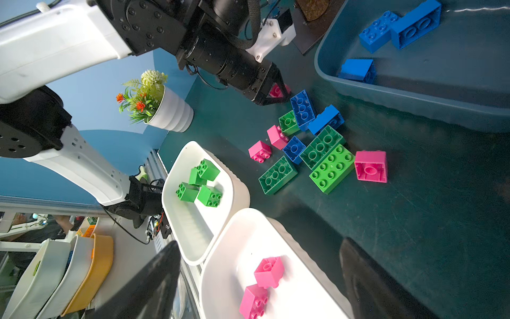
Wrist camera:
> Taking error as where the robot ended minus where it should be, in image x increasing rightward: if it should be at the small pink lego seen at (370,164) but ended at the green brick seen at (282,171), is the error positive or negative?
Negative.
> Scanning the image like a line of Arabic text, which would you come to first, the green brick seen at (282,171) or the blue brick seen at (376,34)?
The blue brick.
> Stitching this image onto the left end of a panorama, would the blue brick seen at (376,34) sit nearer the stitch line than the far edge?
Yes.
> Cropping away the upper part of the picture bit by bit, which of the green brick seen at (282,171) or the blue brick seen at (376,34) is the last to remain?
The green brick.
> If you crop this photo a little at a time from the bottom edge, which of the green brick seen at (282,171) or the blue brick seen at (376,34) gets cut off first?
The green brick.
